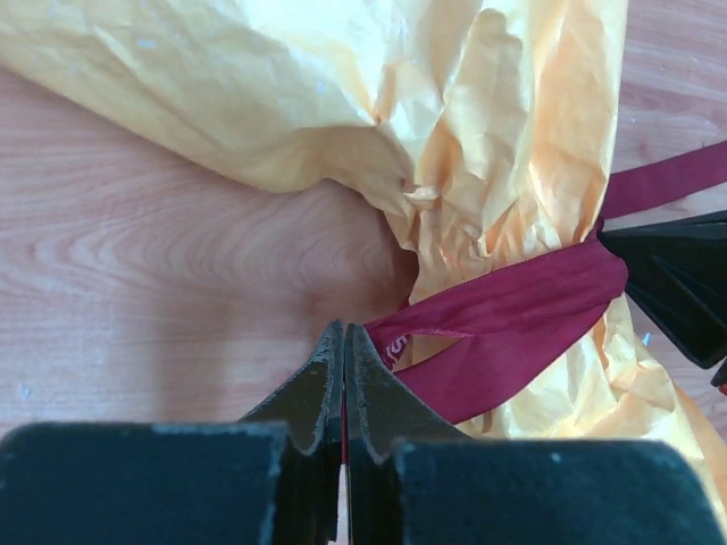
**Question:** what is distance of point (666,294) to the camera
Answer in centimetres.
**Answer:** 22.9 centimetres

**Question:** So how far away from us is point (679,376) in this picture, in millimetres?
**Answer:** 300 millimetres

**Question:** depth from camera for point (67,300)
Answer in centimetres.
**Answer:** 17.1 centimetres

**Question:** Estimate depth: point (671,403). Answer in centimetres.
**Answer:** 18.4 centimetres

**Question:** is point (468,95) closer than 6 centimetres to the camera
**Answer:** no

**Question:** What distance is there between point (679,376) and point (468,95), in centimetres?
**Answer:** 25.0 centimetres

